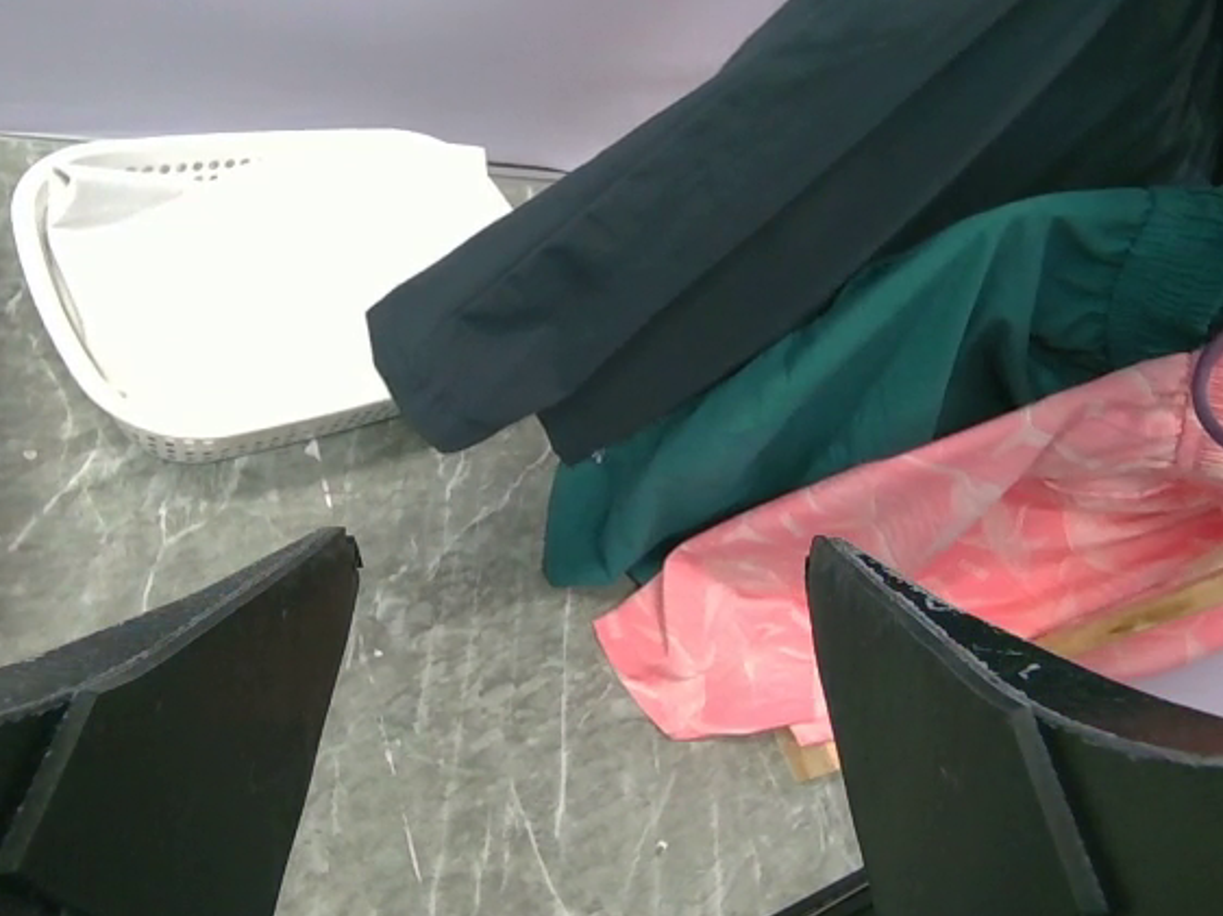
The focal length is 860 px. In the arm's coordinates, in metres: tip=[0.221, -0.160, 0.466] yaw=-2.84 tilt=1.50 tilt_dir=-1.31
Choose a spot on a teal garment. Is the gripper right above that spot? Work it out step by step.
Teal garment: pixel (1041, 294)
Where the gripper would land: (231, 878)
Gap right in the image ~ 0.283 m
Gap up in the image ~ 0.250 m
Image right, in the arm's axes = (cos(yaw), sin(yaw)) = (cos(-2.84), sin(-2.84)) = (-0.955, -0.297)
Image up, in the arm's axes = (-sin(yaw), cos(yaw)) = (0.297, -0.955)
Move = gap right * image right + gap up * image up = 0.283 * (-0.955, -0.297) + 0.250 * (0.297, -0.955) = (-0.196, -0.323) m
Target = tip + move = (0.221, -0.160) + (-0.196, -0.323) = (0.025, -0.483) m
Distance to move = sqrt((-0.196)**2 + (-0.323)**2) = 0.378 m
Lined up (within 0.02 m)? 0.378 >= 0.02, so no
